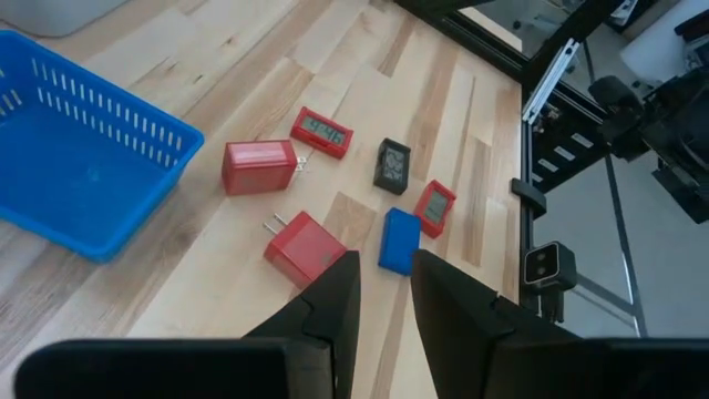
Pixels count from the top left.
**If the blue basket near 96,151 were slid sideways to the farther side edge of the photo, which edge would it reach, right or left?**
Right

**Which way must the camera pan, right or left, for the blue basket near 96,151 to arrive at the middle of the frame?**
Left

